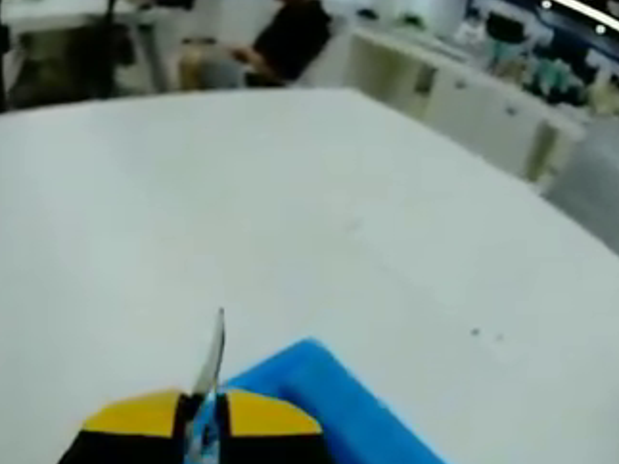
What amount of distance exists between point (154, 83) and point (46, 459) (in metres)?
2.24

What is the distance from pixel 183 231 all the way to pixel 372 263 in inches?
8.48

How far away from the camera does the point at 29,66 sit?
1.92 meters

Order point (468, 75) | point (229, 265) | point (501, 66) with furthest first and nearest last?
1. point (501, 66)
2. point (468, 75)
3. point (229, 265)

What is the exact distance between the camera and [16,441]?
0.18 meters

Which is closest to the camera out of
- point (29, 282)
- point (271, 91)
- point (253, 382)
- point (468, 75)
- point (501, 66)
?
point (253, 382)

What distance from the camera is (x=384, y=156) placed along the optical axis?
2.438 feet

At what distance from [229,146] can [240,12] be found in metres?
3.56

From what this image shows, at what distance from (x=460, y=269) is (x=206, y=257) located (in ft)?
1.05

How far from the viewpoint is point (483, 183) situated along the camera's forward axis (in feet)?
2.57

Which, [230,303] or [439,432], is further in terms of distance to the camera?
[230,303]

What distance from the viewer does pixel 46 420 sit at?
0.21m

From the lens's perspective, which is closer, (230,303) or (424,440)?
(424,440)

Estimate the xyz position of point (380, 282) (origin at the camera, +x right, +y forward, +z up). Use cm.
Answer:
(7.9, 43.7, -5.5)

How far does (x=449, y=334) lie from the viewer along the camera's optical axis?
39.8 cm

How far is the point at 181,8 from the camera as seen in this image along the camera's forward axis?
6.702 feet

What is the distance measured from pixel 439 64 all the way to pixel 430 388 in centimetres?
257.6

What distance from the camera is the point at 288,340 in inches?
13.33

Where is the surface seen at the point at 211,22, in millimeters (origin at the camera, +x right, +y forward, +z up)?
(-982, 3935, 2314)

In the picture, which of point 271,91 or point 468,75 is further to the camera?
point 468,75

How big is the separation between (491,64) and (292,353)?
5.34 metres

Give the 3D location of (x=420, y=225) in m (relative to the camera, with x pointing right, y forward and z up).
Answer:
(0.160, 0.565, 0.007)

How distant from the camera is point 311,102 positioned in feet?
3.00
